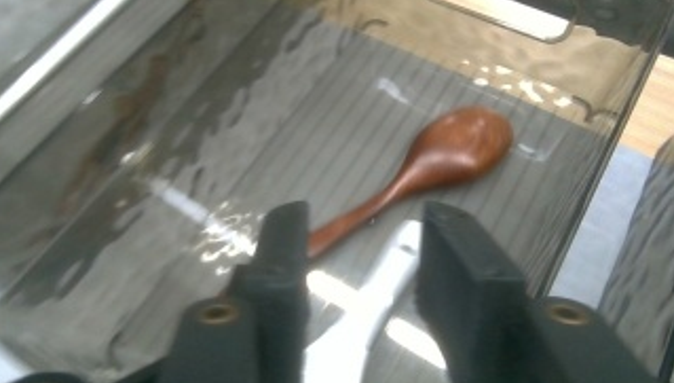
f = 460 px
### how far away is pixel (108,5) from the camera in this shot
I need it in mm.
Roughly 316 millimeters.

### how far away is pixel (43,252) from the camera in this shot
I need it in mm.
Roughly 158 millimeters.

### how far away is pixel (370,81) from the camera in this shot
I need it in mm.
Roughly 281 millimeters.

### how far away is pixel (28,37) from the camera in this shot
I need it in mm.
Roughly 303 millimeters.

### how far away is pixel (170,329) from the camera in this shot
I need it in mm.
Roughly 217 millimeters.

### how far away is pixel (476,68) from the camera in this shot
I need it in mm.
Roughly 279 millimeters.

